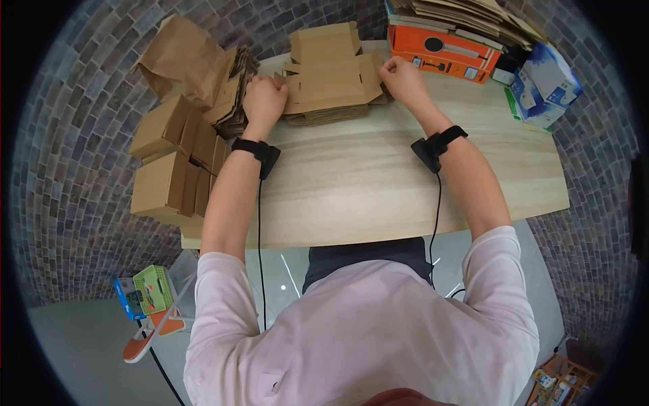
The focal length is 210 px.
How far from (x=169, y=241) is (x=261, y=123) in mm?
1265

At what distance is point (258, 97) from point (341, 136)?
205 mm

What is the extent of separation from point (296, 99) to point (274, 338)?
1.503ft

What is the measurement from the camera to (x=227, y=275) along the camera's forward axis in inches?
10.13

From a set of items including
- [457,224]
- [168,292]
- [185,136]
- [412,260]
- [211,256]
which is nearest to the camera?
[211,256]

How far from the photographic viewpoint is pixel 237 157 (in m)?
0.321

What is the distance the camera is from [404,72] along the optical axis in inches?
11.42

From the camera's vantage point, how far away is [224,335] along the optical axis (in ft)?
0.640

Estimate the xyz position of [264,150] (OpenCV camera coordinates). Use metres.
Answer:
(-0.115, -0.103, 0.357)

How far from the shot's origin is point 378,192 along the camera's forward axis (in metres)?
0.418

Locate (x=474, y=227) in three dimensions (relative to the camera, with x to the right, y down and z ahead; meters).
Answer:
(0.235, 0.034, 0.272)

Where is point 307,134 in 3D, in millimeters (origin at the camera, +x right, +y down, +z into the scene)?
(-46, -168, 464)

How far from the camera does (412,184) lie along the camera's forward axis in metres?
0.412

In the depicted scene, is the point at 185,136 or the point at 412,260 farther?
the point at 412,260

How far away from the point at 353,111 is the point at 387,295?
38.0 centimetres

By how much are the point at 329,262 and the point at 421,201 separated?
29.1 cm

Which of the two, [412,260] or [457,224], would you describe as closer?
[457,224]

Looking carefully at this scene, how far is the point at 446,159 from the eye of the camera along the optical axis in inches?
11.89

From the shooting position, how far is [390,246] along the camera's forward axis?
507mm

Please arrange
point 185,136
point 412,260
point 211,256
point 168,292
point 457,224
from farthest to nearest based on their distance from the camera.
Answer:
point 168,292 → point 412,260 → point 457,224 → point 185,136 → point 211,256

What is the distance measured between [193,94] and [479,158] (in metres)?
0.593

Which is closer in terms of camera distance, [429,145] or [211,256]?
[211,256]

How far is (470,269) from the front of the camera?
25.1 centimetres
